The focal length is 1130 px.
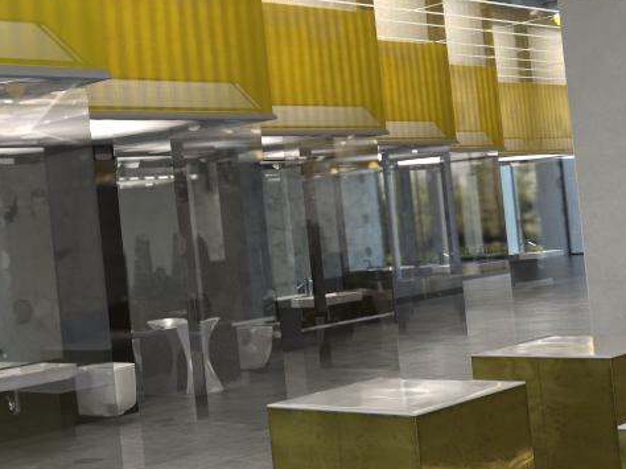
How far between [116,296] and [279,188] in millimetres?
7497

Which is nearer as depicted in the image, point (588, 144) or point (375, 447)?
point (375, 447)

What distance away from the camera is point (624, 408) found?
34.7 ft

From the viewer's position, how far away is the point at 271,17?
17093 mm

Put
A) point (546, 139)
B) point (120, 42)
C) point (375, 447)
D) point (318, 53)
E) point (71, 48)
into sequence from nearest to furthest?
point (375, 447) → point (71, 48) → point (120, 42) → point (318, 53) → point (546, 139)

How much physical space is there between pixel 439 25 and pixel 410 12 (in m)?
2.01

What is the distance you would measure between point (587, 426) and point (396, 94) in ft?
41.7

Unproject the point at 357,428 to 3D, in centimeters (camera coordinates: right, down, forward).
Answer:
(28, 138, 833)

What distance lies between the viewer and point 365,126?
61.7ft

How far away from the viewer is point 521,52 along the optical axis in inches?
1060

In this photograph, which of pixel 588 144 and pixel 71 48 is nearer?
pixel 71 48

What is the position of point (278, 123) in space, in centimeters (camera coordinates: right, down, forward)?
(-55, -164, 1704)

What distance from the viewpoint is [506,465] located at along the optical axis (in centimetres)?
895

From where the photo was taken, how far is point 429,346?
2243cm

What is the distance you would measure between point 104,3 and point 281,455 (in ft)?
19.1

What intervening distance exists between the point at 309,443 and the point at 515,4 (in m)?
13.5

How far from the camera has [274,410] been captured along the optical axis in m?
8.78

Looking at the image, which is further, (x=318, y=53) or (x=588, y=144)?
(x=318, y=53)

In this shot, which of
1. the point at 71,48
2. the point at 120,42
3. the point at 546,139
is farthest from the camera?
the point at 546,139

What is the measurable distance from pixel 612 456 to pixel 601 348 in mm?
1038

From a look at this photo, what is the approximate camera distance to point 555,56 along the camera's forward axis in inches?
1118

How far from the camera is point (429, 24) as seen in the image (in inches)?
847

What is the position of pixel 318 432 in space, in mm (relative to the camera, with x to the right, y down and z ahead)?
(12, 1456, 8541)
